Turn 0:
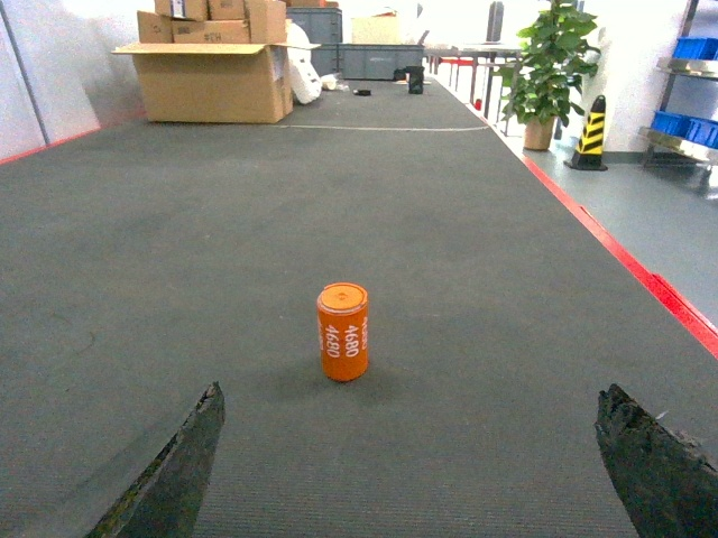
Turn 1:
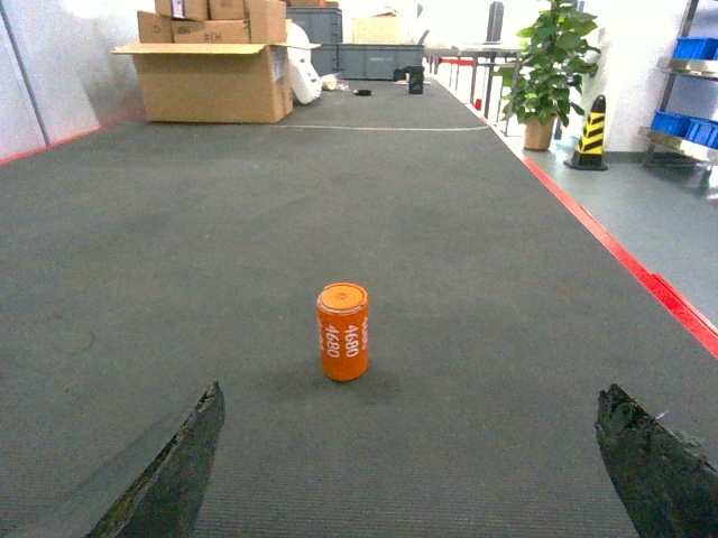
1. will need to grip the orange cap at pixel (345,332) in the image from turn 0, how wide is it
4.1 cm
